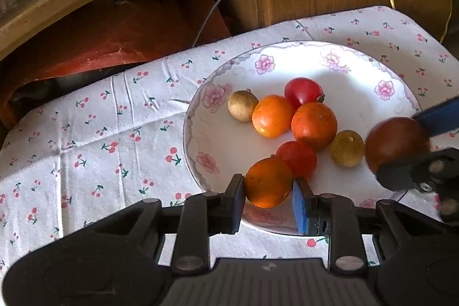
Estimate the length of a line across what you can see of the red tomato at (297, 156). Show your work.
Physical size ≈ 2.8 cm
Edges: (285, 143), (313, 173)
Size in the image = √((313 − 285)² + (173 − 143)²) = 41 px
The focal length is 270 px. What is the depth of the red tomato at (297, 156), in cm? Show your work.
Distance = focal length × physical size / size in the image = 270 × 2.8 / 41 = 18.4 cm
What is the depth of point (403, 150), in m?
0.136
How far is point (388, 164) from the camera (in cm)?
13.4
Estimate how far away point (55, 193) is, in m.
0.187
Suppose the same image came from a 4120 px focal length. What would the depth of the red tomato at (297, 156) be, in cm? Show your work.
Distance = focal length × physical size / size in the image = 4120 × 2.8 / 41 = 281.4 cm
